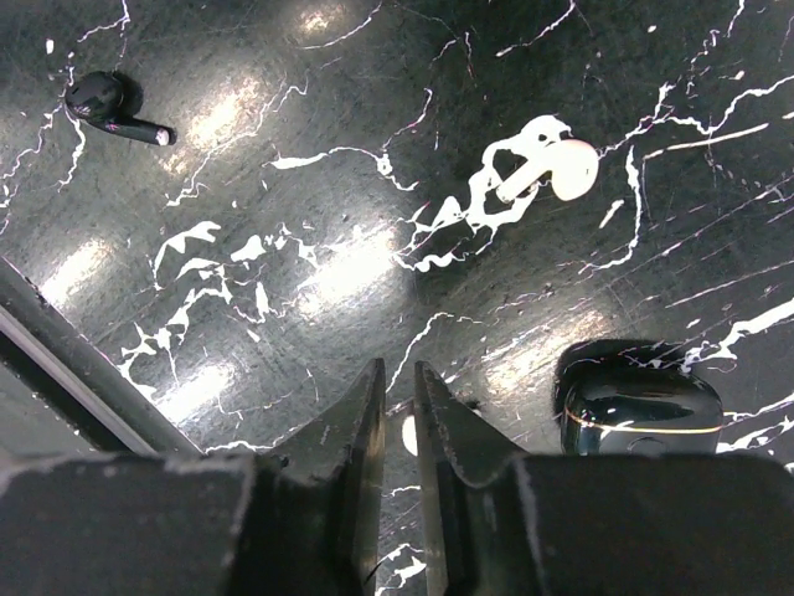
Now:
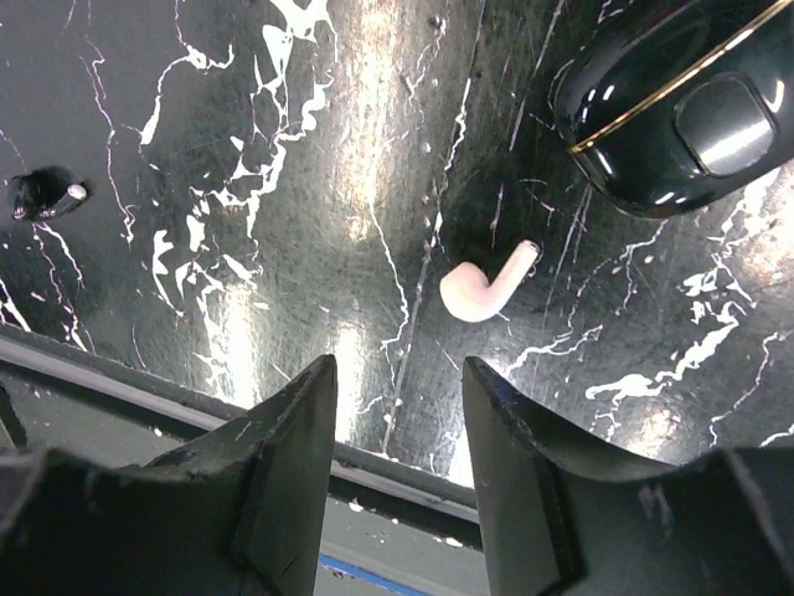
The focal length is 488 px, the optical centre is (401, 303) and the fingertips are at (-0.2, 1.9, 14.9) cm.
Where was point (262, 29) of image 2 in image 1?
[449, 195]
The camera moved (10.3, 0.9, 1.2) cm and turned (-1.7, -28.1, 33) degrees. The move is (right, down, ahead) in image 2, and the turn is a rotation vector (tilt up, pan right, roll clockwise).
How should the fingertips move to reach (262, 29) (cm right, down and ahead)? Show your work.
Match in image 1: (449, 195)
Lens distortion: small
Without the rotation = (449, 195) rotated by (1.7, 28.1, -33) degrees = (622, 78)
Parallax in x = 622 − 262 = 360 px
Pixels from centre = 622 − 401 = 221 px
Depth = (focal length × move right − pixels from centre × move ahead) ÷ parallax = (488 × 10.3 − 221 × 1.2) ÷ 360 = (5026.4 − 265.2) ÷ 360 = 4761.2 ÷ 360 = 13.2 cm
Right of the camera = (x − centre x) × depth ÷ focal length = (262 − 401) × 13.2 ÷ 488 = -3.8 cm
Down from the camera = (y − centre y) × depth ÷ focal length = (29 − 303) × 13.2 ÷ 488 = -7.4 cm
From the fingertips = (right, down, depth) − fingertips = (-3.8, -7.4, 13.2) − (-0.2, 1.9, 14.9) = (-3.6, -9.3, -1.7) cm
Between the fingers? no
